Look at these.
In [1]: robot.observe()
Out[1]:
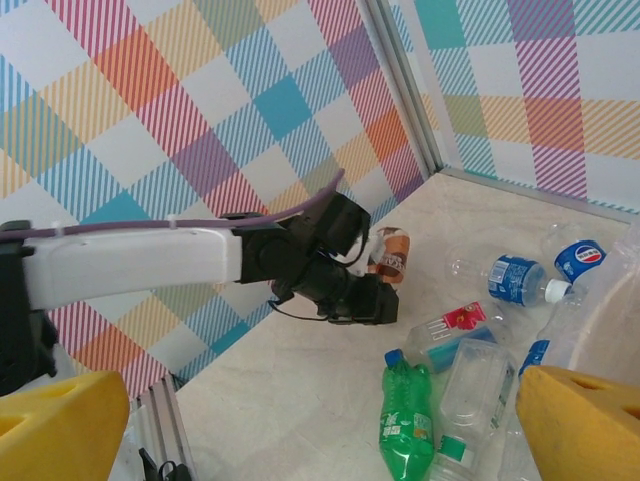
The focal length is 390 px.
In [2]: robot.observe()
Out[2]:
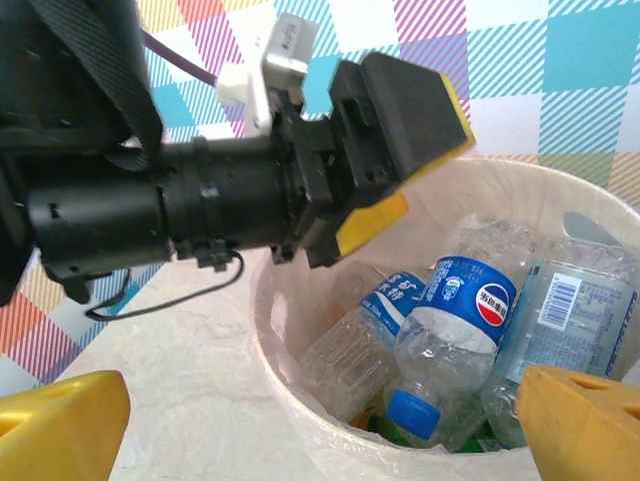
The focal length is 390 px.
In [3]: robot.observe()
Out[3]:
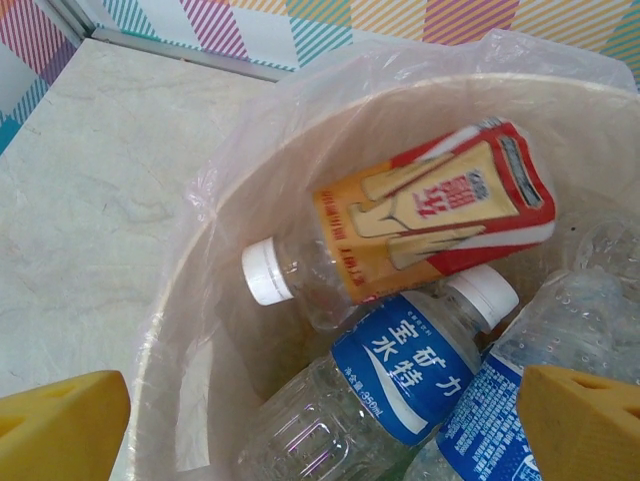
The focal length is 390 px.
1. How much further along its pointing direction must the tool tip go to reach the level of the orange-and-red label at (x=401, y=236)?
About 2.9 in.
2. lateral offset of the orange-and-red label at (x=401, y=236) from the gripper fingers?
1.3 in to the right.
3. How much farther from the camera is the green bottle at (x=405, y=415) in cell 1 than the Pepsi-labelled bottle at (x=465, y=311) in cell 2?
7.9 in.
